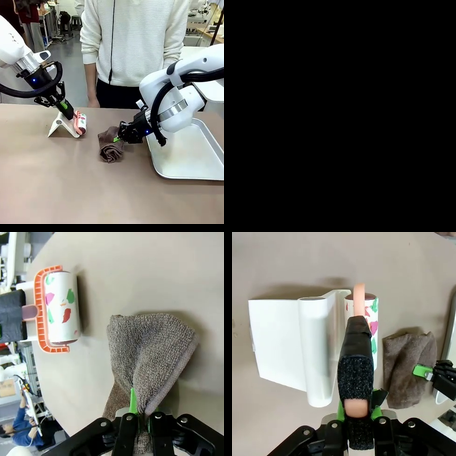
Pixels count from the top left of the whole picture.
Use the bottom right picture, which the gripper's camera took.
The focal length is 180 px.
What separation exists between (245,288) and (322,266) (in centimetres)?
10.2

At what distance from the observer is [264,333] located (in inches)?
7.89

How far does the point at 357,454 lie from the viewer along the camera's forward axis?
0.416 metres

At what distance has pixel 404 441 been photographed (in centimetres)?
9.4

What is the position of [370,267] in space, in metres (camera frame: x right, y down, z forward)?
(0.039, -0.117, 0.265)

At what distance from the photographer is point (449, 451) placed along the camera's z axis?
2.75 inches

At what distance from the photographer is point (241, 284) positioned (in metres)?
0.187

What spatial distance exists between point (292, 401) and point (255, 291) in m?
0.171

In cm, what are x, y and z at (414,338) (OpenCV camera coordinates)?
(13.1, -1.2, 32.7)

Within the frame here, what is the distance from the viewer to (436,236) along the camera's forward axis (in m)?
0.310

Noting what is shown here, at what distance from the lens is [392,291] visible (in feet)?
0.989

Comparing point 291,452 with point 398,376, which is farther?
point 398,376

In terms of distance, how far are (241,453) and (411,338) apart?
1.247 feet

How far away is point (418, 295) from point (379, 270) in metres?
0.111

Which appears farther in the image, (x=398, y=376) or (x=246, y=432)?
(x=398, y=376)

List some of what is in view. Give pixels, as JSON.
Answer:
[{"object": "roller", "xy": [369, 320]}]

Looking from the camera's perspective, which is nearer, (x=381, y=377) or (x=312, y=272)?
(x=312, y=272)

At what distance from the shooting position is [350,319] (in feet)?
0.525
